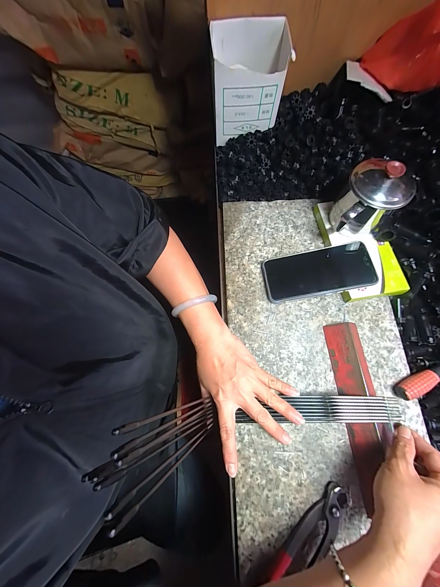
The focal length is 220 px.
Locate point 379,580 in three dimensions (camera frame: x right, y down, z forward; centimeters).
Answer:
(12.7, 22.9, 17.3)

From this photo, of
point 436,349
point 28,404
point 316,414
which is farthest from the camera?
point 436,349

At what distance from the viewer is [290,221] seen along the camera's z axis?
0.392 metres

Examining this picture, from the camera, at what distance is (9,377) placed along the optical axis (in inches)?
6.11

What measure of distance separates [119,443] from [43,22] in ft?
3.485

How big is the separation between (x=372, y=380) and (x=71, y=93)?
4.031ft

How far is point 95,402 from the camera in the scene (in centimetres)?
21.8

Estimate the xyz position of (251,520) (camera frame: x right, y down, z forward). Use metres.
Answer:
(0.038, 0.276, 0.264)

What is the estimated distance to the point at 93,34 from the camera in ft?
2.086

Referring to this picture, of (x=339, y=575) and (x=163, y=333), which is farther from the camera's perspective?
(x=163, y=333)

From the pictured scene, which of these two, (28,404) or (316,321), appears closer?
(28,404)

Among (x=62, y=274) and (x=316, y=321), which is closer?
(x=62, y=274)

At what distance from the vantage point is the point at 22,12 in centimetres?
58.9

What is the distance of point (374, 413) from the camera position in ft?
0.888

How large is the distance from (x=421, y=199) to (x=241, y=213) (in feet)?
0.953

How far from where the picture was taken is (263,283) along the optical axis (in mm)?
355

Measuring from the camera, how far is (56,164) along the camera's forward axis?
21.8cm

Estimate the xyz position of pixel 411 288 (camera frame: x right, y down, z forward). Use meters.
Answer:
(0.290, -0.008, 0.328)

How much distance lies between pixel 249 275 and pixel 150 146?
0.954 meters

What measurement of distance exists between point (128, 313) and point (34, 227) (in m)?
0.139

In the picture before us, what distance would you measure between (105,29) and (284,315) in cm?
94.4

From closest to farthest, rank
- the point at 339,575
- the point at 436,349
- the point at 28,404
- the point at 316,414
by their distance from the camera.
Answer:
the point at 28,404
the point at 339,575
the point at 316,414
the point at 436,349

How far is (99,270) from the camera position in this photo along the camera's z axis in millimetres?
232
